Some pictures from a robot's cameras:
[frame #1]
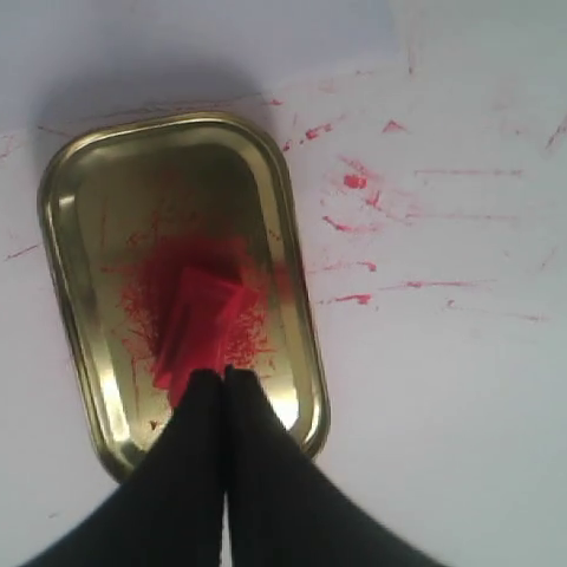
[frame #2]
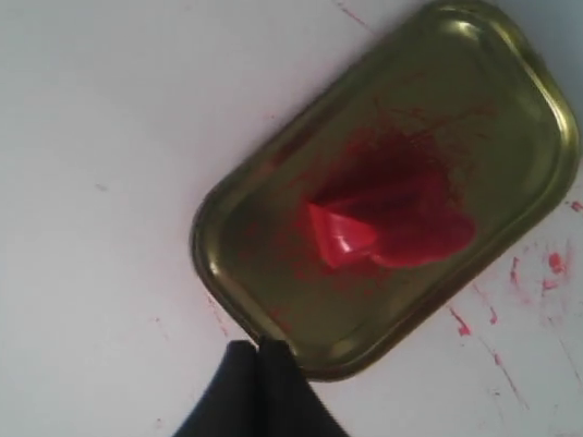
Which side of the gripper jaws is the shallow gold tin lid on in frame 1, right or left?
left
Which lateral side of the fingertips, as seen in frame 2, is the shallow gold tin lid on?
right
